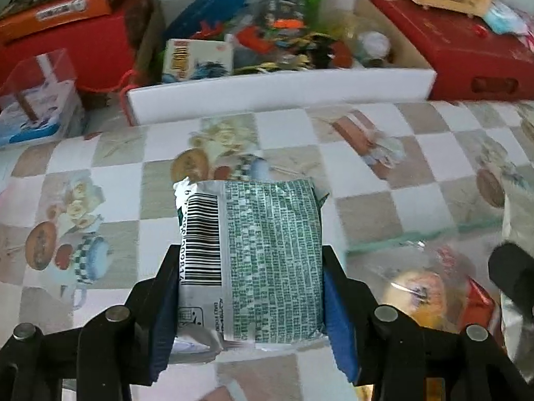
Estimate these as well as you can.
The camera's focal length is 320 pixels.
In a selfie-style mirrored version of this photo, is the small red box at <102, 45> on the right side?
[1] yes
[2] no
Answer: 1
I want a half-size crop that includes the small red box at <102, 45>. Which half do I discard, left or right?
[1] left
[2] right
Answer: 2
